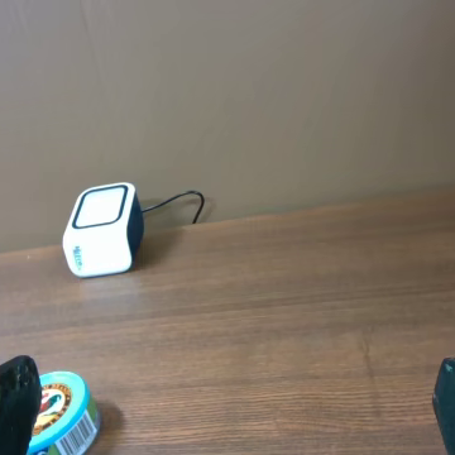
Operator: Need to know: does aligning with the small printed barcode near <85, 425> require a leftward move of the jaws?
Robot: yes
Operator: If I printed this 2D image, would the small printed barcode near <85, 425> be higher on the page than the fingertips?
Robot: no
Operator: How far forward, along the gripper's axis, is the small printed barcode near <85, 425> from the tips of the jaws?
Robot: about 139 millimeters
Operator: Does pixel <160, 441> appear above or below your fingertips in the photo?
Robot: below
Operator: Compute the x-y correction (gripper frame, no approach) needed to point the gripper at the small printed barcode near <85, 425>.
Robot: 113 millimeters to the left, then 186 millimeters down
